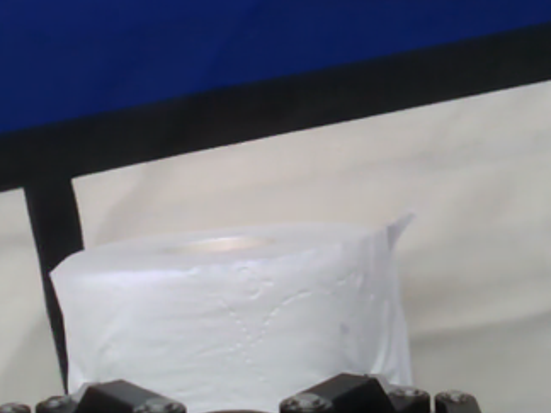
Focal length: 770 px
Guess how far point (72, 165) is from the lens.
A. 33.6 cm
B. 16.0 cm
A.
What distance is point (107, 123) from the camera at?
A. 56.1 cm
B. 33.6 cm
B.
How far off is point (448, 257) from point (14, 106)?
A. 39.7 cm
B. 77.0 cm
C. 10.5 cm
D. 20.4 cm
D.
depth from camera for point (288, 187)
A. 34.3 cm
B. 57.8 cm
A.
